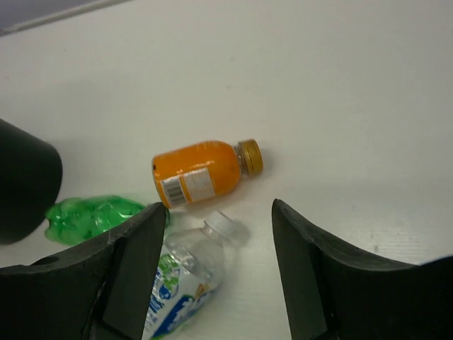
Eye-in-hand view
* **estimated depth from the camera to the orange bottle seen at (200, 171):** 29 centimeters.
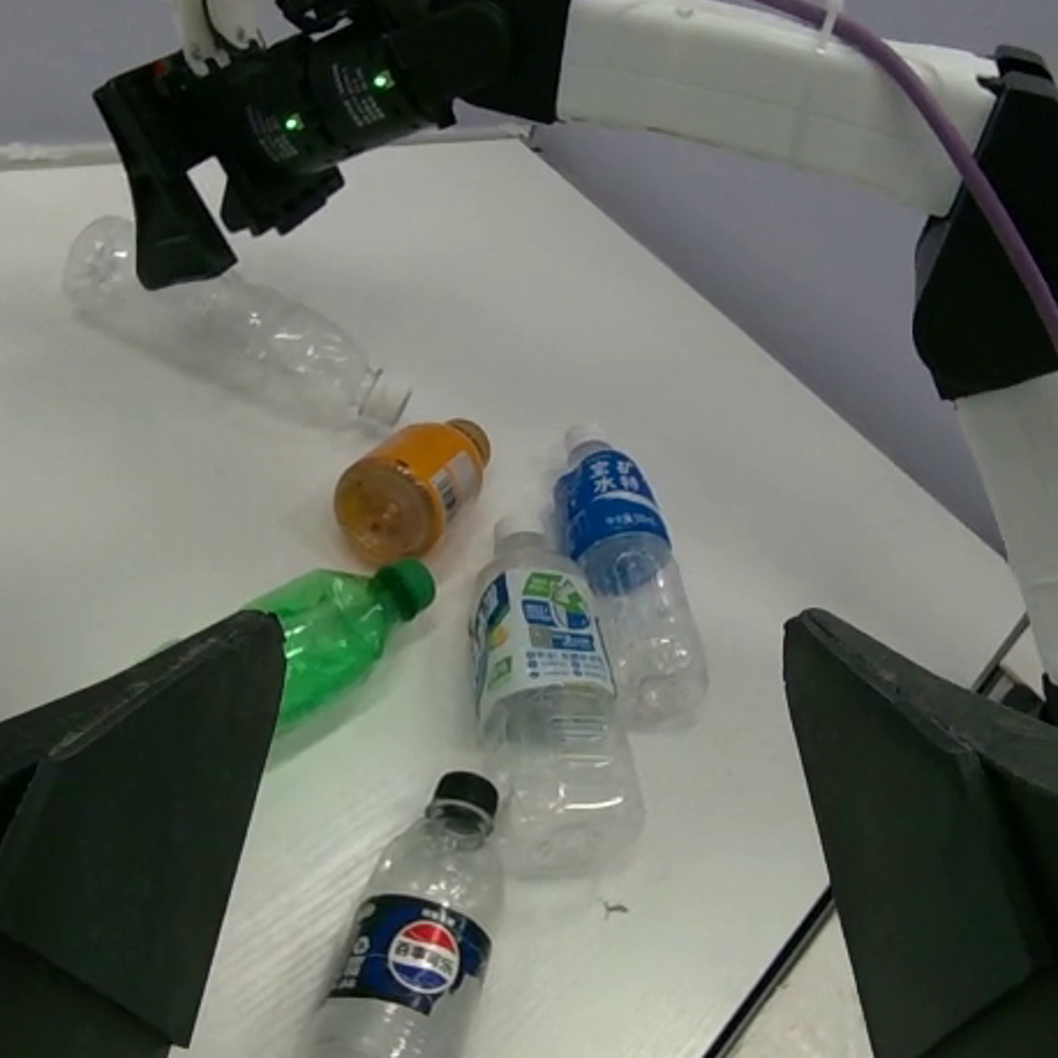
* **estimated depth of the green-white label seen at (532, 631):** 45 centimeters.
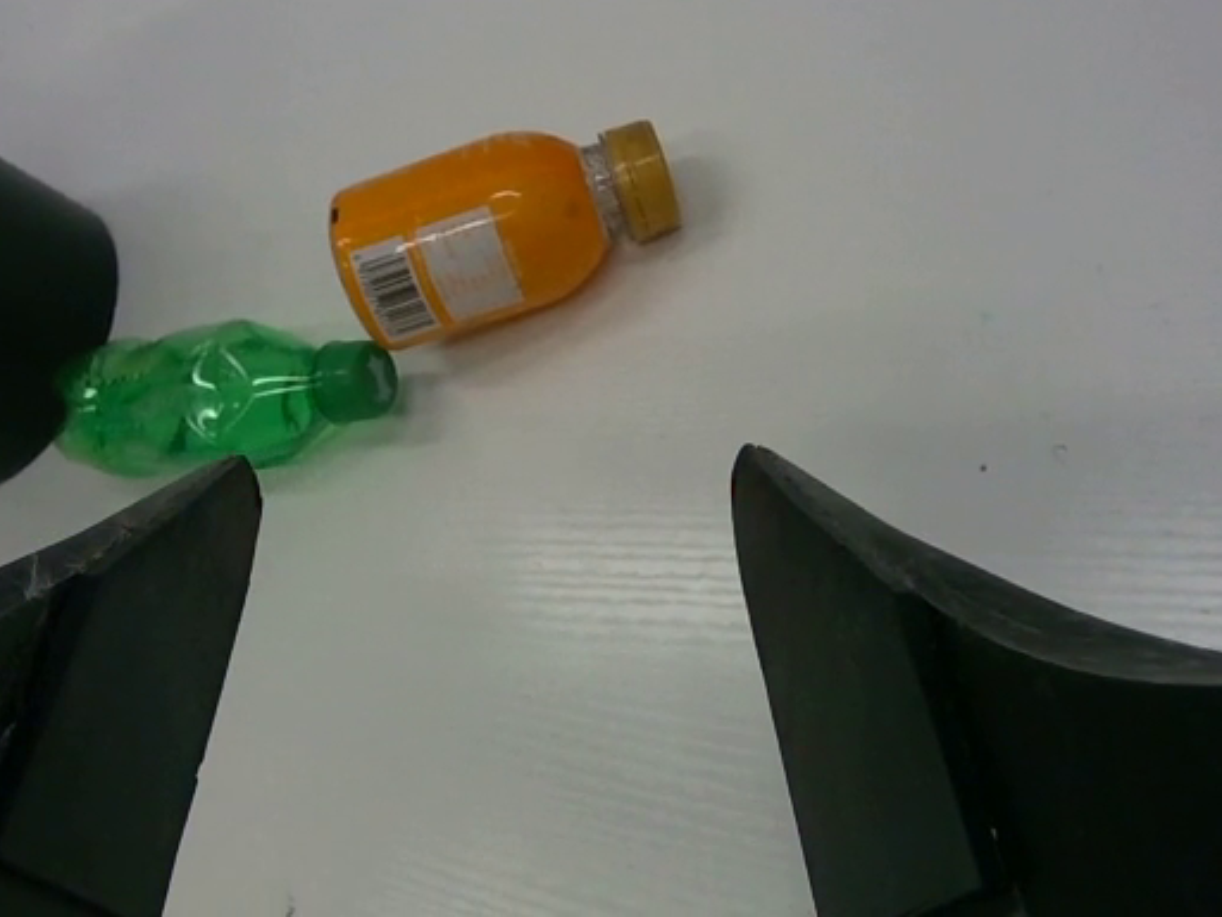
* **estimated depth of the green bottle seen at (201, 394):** 37 centimeters.
